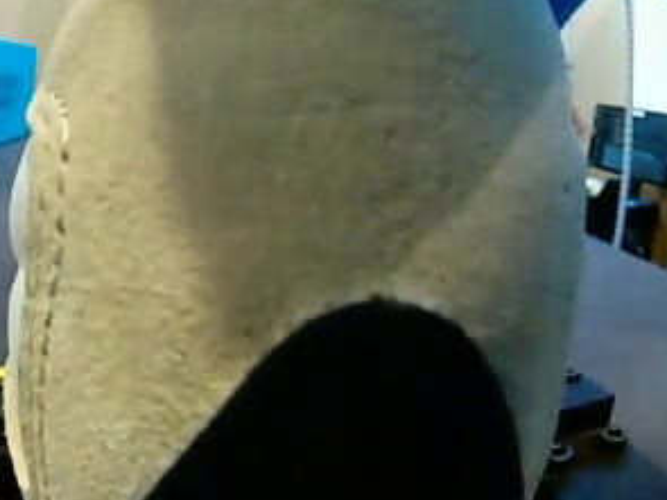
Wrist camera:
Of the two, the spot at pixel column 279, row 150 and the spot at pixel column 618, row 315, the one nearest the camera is the spot at pixel column 279, row 150.
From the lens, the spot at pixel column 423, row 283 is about 0.05 m away.
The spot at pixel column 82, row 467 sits 0.05 m from the camera.
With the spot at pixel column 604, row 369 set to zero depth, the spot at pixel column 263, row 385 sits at -0.14 m.
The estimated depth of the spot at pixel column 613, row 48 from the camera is 2.34 m.
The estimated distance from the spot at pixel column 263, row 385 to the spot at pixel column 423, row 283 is 0.02 m.
